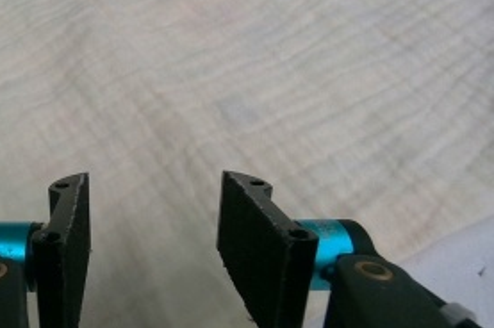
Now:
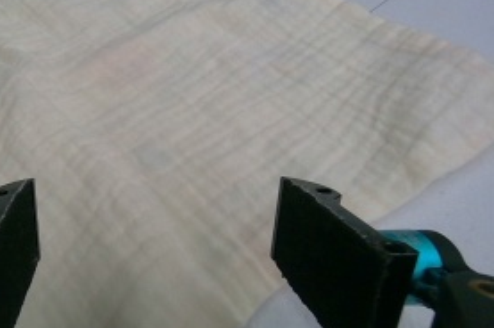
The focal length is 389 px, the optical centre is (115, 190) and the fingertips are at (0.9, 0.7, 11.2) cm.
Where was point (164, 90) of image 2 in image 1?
[255, 40]
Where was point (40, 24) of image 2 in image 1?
out of view
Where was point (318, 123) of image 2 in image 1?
[428, 99]
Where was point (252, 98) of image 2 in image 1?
[354, 62]
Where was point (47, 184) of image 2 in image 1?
[113, 124]
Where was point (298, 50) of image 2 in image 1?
[409, 13]
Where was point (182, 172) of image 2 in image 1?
[271, 134]
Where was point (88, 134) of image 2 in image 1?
[166, 79]
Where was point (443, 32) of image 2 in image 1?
out of view
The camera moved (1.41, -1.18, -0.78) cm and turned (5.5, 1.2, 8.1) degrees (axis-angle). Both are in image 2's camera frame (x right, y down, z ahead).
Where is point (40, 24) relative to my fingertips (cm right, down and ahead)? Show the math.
Same point in image 1: out of view, so can't triangulate
Depth ≈ 23.0 cm
Right of the camera = (x - centre x) · depth / focal length = (40 - 115) · 23.0 / 389 = -4.4 cm
Down from the camera = (y - centre y) · depth / focal length = (24 - 190) · 23.0 / 389 = -9.8 cm
Offset = (right, down, depth) - fingertips = (-4.4, -9.8, 23.0) - (0.9, 0.7, 11.2) = (-5.3, -10.5, 11.8) cm
Is that point where the fingertips would close? no
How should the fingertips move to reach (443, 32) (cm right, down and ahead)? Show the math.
Same point in image 1: out of view, so can't triangulate
Depth ≈ 18.4 cm
Right of the camera ≈ 15.7 cm
Down from the camera ≈ -7.5 cm
Offset = (right, down, depth) - fingertips = (15.7, -7.5, 18.4) - (0.9, 0.7, 11.2) = (14.8, -8.2, 7.2) cm
Is that point where the fingertips would close? no
